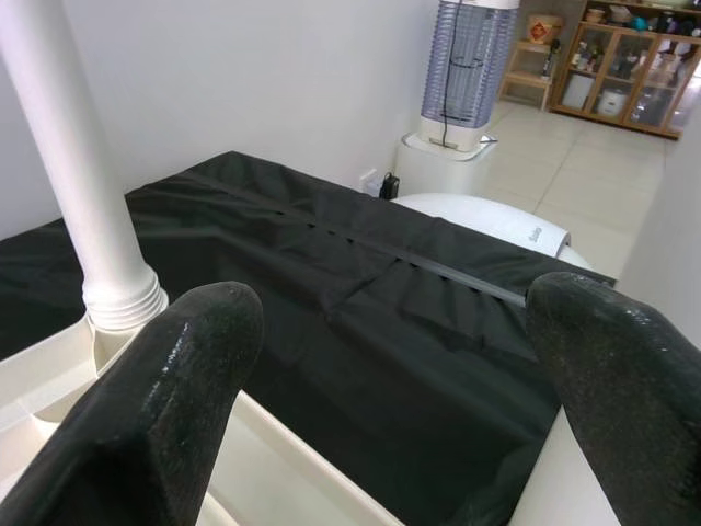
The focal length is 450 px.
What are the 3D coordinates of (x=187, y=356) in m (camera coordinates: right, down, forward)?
(-0.026, 0.015, 0.067)

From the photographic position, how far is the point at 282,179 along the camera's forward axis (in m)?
0.651

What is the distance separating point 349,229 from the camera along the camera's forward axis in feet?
1.808

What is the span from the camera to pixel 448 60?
3.958 ft

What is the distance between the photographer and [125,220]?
0.300 meters

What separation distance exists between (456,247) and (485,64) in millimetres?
842

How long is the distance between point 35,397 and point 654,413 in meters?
0.333

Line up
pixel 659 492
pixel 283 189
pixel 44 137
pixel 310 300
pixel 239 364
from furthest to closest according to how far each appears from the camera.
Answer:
pixel 283 189 → pixel 310 300 → pixel 44 137 → pixel 239 364 → pixel 659 492

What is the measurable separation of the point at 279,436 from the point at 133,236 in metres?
0.169

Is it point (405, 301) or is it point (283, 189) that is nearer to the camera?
point (405, 301)

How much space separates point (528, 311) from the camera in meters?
0.103

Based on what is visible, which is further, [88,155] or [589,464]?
[88,155]

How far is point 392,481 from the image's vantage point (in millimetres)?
294

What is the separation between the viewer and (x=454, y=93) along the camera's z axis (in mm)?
1254

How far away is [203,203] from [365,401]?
0.355 meters

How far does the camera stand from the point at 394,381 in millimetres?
364

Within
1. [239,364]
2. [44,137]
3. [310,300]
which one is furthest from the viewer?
[310,300]

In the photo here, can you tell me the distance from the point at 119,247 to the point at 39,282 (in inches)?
6.92

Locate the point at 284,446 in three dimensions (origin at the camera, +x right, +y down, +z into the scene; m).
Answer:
(-0.046, 0.115, 0.277)

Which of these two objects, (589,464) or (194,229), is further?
(194,229)

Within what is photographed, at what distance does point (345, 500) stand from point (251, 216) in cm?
37.6

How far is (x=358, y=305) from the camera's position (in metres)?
0.435

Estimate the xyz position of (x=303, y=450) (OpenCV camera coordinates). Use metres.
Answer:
(-0.033, 0.114, 0.268)
